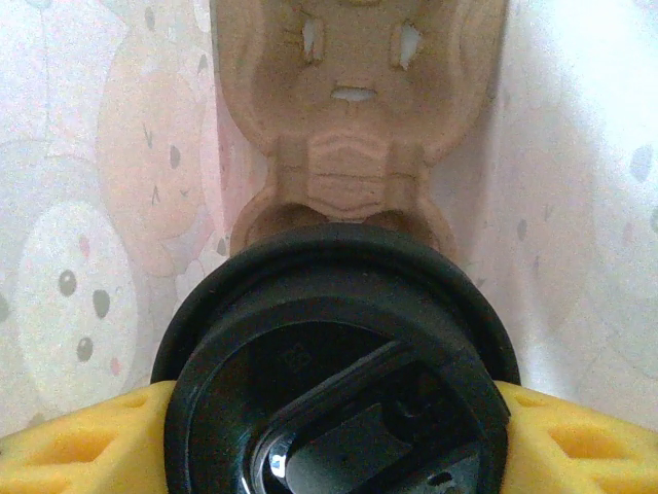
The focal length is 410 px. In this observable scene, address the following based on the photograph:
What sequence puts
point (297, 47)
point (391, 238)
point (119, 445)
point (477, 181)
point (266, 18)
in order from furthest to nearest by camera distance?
point (477, 181), point (297, 47), point (266, 18), point (391, 238), point (119, 445)

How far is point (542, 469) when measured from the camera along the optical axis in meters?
0.07

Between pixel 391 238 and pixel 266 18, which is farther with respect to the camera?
pixel 266 18

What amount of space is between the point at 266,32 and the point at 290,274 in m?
0.12

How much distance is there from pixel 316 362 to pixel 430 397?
0.02m

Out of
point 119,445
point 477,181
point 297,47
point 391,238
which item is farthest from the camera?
point 477,181

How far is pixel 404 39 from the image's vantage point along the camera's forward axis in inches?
6.88

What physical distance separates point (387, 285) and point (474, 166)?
0.14m

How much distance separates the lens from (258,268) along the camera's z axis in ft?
0.29

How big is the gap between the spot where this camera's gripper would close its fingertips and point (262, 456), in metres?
0.02

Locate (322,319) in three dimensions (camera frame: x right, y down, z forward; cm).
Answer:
(-0.1, 1.2, 7.2)

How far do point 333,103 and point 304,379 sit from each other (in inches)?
5.37

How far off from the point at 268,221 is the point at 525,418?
13.3 cm

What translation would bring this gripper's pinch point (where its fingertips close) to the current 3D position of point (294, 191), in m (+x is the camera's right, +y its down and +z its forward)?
(-0.016, -0.061, 0.082)

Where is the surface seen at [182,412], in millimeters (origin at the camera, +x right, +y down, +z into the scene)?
(-28, 31, 76)

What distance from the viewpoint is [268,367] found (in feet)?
0.27

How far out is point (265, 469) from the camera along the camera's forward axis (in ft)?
0.27

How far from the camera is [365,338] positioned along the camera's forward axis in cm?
7.7

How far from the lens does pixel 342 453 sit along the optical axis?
8.0 centimetres

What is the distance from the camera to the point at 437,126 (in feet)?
0.55

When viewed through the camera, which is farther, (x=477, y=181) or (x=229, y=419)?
(x=477, y=181)

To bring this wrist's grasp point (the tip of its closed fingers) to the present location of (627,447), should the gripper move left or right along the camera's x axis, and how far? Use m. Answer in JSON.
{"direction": "right", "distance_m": 0.048}

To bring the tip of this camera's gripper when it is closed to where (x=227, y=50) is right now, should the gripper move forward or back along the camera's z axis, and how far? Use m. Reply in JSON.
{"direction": "forward", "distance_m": 0.061}

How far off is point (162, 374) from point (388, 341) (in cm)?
5.4

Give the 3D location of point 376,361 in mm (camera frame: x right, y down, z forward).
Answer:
(9, 20, 74)

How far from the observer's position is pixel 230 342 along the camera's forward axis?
0.07m
